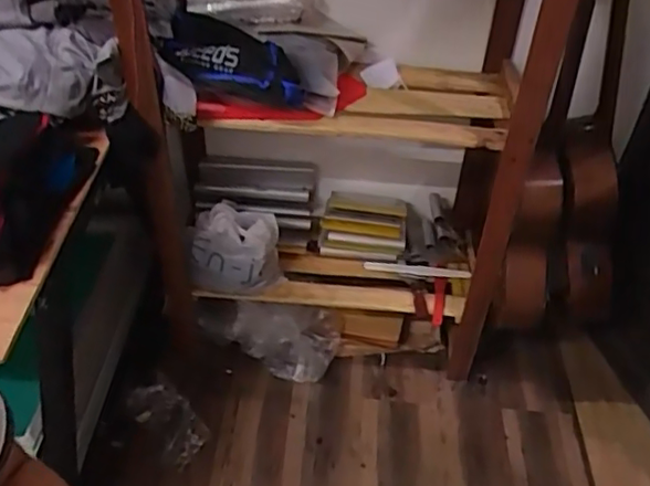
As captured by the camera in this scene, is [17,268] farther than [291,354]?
No

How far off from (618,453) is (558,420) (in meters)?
0.23

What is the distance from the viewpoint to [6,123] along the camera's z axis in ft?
3.80

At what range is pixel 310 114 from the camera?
1310mm

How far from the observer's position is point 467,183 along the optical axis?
1799mm

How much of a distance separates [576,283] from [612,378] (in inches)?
20.86

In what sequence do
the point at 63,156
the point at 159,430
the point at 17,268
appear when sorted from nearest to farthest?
the point at 17,268 → the point at 63,156 → the point at 159,430

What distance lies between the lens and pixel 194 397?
5.861 ft

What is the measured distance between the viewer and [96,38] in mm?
1339

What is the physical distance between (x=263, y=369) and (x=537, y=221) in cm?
84.7

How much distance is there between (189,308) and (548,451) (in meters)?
1.02

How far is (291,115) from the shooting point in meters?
1.31

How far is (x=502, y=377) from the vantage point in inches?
73.83

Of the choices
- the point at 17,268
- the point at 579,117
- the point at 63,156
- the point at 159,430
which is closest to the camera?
the point at 17,268

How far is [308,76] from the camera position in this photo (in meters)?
1.33

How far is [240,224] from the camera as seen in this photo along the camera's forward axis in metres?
1.62

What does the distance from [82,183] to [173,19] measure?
0.50 m

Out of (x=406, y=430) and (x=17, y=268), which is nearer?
(x=17, y=268)

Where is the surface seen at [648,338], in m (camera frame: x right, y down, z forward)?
(0.882, 0.261, 1.798)

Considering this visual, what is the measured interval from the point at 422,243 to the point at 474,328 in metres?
0.31

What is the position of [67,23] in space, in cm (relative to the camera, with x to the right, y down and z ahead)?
(-52.0, -44.4, 133.5)

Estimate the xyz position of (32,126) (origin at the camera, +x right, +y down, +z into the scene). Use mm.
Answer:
(-496, -198, 1119)
